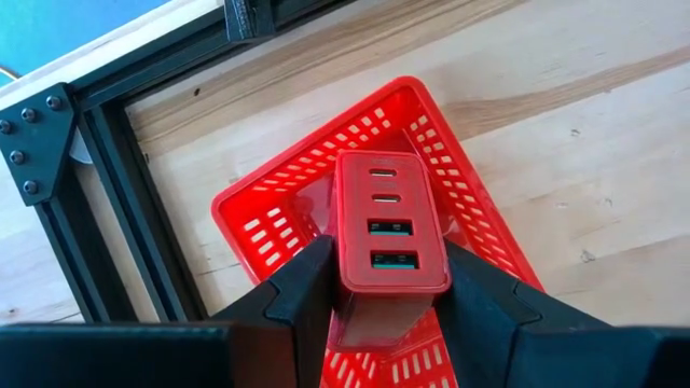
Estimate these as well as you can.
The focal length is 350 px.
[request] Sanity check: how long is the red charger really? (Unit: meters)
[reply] 0.061
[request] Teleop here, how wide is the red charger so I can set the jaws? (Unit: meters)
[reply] 0.028
